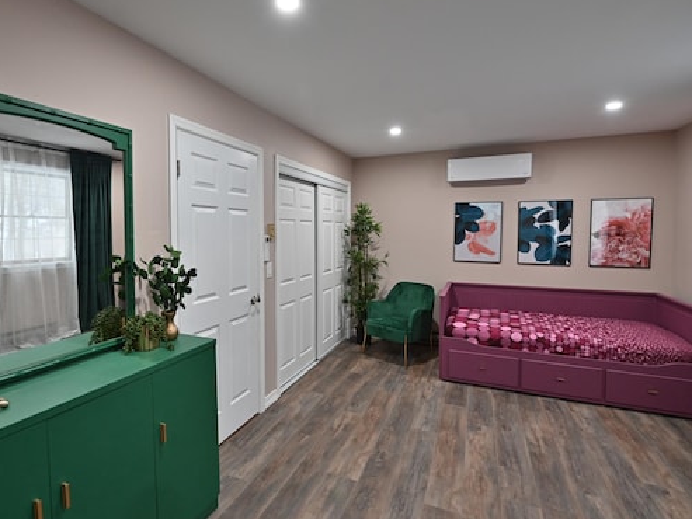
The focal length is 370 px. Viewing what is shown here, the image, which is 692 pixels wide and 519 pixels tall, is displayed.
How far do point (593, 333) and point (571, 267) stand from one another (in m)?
0.99

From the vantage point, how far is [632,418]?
10.5 feet

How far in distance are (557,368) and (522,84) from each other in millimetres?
2421

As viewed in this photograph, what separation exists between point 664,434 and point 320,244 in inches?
127

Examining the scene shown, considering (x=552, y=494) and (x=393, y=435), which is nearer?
(x=552, y=494)

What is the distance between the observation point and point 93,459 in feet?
4.14

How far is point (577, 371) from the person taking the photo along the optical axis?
3450 millimetres

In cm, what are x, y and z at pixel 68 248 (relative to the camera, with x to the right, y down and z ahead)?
(-122, -5, 150)

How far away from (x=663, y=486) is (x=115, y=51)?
3.84 m

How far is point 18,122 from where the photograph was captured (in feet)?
4.21

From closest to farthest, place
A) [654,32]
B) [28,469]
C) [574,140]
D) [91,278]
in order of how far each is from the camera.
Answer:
[28,469] → [91,278] → [654,32] → [574,140]

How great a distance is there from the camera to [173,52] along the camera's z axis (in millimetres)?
1967

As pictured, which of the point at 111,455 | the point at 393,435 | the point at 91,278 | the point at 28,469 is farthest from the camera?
the point at 393,435

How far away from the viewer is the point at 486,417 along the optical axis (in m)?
3.13

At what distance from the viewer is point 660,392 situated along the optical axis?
327 centimetres

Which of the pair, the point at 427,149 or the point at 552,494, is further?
the point at 427,149

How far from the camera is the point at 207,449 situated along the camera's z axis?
1.85 metres

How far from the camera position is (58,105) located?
1.43m

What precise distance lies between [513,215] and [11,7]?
4.60 metres

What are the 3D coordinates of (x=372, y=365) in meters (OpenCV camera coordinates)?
(0.27, 1.17, 4.18)

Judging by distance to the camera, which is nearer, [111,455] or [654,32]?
[111,455]

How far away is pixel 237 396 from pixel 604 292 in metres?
3.97

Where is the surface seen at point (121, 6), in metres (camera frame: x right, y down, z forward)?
(-1.02, -1.14, 1.53)
